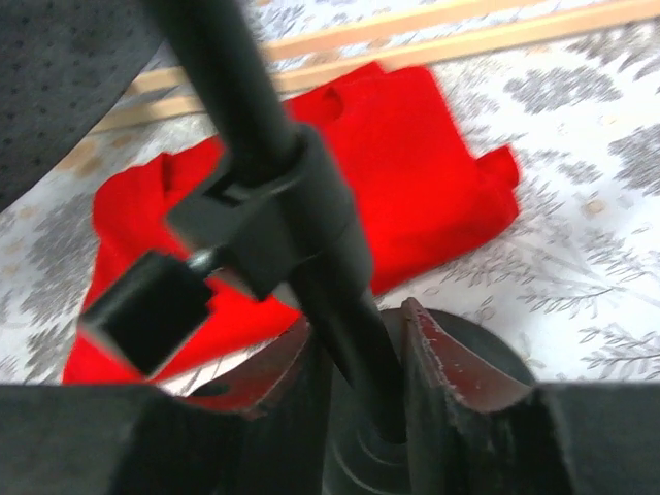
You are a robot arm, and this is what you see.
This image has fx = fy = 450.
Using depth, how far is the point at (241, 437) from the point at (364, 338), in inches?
About 2.4 inches.
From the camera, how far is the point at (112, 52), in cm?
About 41.8 centimeters.
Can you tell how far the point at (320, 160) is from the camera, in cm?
About 7.5 centimeters.
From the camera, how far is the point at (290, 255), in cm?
About 8.0 centimeters.
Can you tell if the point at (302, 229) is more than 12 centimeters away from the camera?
No.
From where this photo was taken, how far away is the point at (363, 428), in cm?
About 16.6 centimeters.
